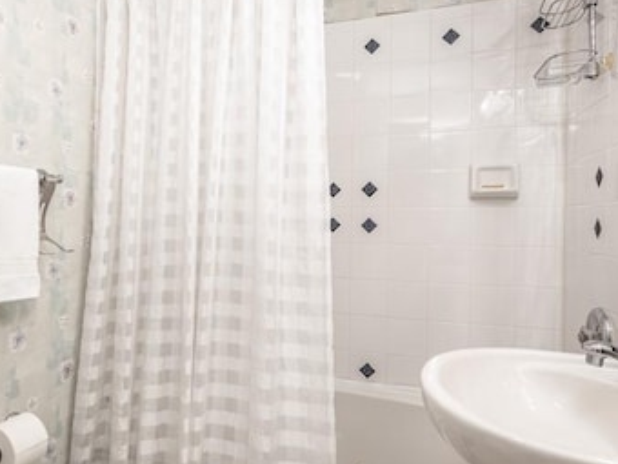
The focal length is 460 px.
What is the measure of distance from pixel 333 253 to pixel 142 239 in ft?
3.13

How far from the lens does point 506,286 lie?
1970mm

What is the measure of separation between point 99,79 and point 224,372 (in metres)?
1.02

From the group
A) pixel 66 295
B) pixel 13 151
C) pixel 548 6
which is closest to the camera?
pixel 13 151

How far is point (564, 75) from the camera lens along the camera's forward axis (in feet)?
6.22

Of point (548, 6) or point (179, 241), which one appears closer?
point (179, 241)

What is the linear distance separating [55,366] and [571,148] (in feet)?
6.34

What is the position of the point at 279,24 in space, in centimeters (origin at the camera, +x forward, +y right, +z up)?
(130, -10, 57)

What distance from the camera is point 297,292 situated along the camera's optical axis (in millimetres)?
1252

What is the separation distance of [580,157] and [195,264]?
138 centimetres

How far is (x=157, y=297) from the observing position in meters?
1.31

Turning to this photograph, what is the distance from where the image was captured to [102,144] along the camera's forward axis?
4.43 feet

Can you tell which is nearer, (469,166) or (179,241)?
(179,241)

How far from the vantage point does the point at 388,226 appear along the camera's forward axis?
80.8 inches

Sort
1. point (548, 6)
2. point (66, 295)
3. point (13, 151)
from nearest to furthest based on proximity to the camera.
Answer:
point (13, 151) < point (66, 295) < point (548, 6)

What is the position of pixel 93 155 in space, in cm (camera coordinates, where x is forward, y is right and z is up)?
(141, -71, 25)

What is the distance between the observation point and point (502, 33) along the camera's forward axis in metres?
1.99

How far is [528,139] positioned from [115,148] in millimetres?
1531

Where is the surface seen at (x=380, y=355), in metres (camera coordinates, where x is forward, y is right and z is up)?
(2.03, 0.28, -0.53)

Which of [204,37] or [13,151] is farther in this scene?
[204,37]

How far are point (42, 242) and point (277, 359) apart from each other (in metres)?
0.75

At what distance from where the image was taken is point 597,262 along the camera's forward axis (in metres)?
1.62

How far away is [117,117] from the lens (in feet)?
4.53
